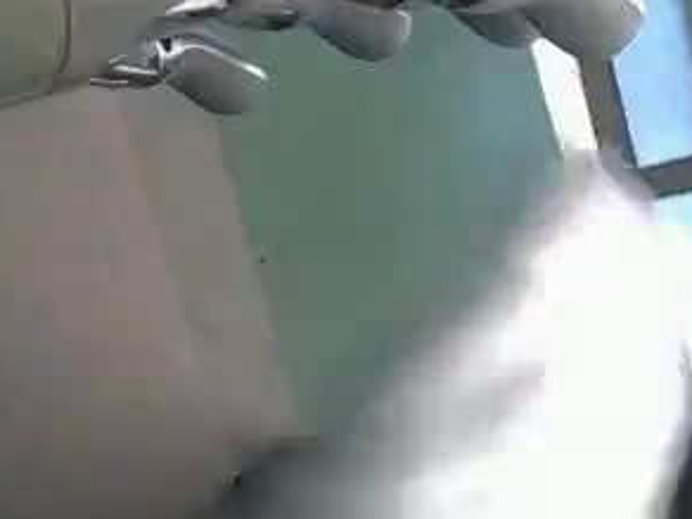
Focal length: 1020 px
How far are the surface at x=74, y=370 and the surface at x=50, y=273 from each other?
approx 2.9 centimetres
